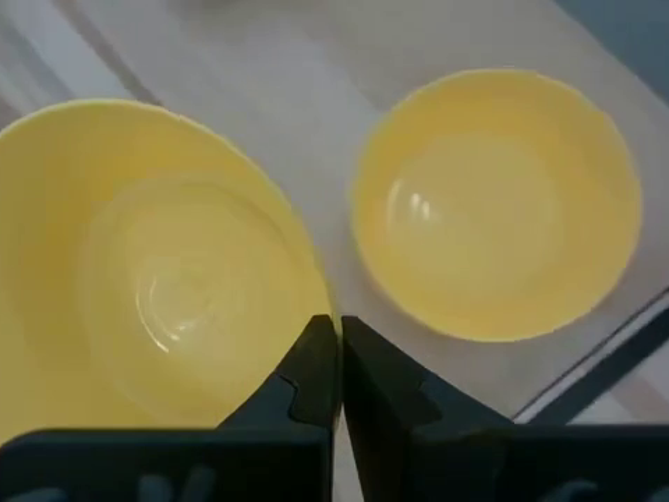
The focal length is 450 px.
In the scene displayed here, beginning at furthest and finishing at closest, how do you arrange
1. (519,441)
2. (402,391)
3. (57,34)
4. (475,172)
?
(57,34) → (475,172) → (402,391) → (519,441)

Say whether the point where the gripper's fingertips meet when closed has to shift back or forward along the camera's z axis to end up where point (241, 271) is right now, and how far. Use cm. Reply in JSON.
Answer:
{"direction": "forward", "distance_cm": 3.9}

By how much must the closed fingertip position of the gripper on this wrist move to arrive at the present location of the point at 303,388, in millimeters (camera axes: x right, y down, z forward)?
(-5, 2, -40)

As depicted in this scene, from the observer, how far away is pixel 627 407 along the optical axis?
37.7cm

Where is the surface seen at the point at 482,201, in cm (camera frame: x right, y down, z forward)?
(7.2, -2.4, 22.9)

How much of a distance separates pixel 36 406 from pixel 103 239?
58 millimetres

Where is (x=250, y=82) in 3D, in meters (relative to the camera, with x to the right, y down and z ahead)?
(-0.049, -0.098, 0.260)

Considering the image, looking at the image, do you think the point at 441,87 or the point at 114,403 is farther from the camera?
the point at 441,87

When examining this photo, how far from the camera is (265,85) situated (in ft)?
0.851

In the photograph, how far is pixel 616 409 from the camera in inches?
14.86

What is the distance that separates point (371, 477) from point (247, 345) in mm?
81

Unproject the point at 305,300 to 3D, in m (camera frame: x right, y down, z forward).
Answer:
(-0.009, 0.015, 0.141)

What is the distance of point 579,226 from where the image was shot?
206 millimetres

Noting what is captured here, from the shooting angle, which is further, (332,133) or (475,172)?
(332,133)

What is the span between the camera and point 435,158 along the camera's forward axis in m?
0.231

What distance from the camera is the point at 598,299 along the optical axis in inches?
7.82

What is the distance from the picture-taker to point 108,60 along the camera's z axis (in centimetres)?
42.1

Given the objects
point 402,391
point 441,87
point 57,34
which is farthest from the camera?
point 57,34

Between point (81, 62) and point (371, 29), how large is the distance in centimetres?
32.2

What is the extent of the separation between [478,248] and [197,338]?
141 millimetres

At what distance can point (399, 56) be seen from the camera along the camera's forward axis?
256mm

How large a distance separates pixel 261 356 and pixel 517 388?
0.499 feet

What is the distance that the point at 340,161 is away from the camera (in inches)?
9.99

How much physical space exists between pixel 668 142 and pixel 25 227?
0.292m

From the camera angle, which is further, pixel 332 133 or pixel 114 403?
pixel 332 133

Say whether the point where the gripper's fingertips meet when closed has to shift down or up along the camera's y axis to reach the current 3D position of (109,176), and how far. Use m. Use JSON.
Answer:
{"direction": "up", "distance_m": 0.043}

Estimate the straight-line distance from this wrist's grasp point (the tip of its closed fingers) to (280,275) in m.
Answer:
0.041
